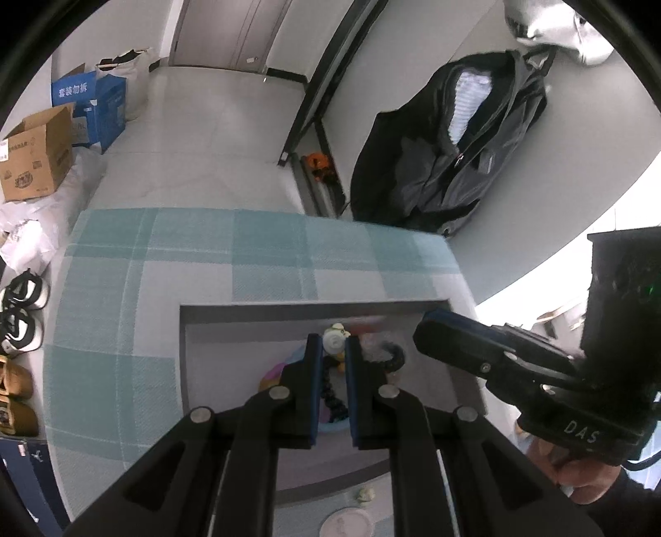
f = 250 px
Find the distance between the small pale trinket @ (x=366, y=493) and the camera. Reply in plain English.
Its depth is about 0.132 m.
Depth-wise, which is further back, the surface at (x=176, y=116) or the surface at (x=315, y=478)? Reply in plain English.
The surface at (x=176, y=116) is further.
Does the surface at (x=381, y=298) fall at a range of less than 0.6 m from the camera? Return a boolean.
true
Between the surface at (x=545, y=277) and the surface at (x=244, y=267), which is further from where the shot was taken? Reply in plain English.
Probably the surface at (x=545, y=277).
What distance separates the surface at (x=337, y=107) from the camera? Reply in plain English.
The surface at (x=337, y=107) sits about 1.030 m away.
Give the depth of the surface at (x=304, y=393) relative to the camera. Reply in plain English.
About 0.074 m.
